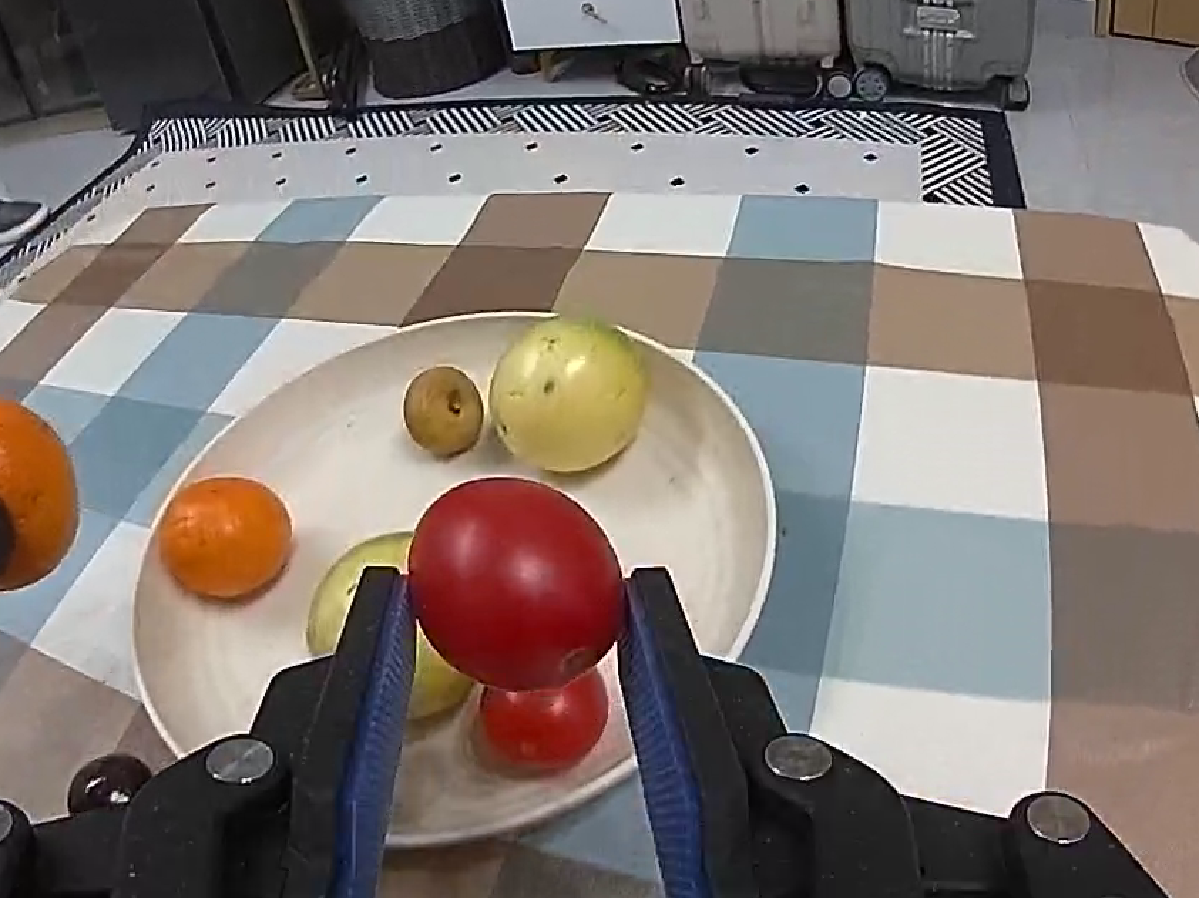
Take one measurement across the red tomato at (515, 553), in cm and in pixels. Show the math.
Actual size ≈ 3.1 cm
Edges: (515, 478), (515, 689)
Size in pixels = 689 - 478 = 211 px
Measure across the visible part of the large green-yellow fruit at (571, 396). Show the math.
Actual size ≈ 5.7 cm
Edges: (489, 388), (645, 404)
Size in pixels = √((645 - 489)² + (404 - 388)²) = 157 px
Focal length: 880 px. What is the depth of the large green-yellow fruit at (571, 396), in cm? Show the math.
Distance = focal length × actual size / size in pixels = 880 × 5.7 / 157 = 31.9 cm
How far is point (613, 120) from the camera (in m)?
1.813
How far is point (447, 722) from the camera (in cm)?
26.6
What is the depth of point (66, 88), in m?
2.702
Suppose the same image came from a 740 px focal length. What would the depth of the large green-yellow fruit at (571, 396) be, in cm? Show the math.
Distance = focal length × actual size / size in pixels = 740 × 5.7 / 157 = 26.9 cm
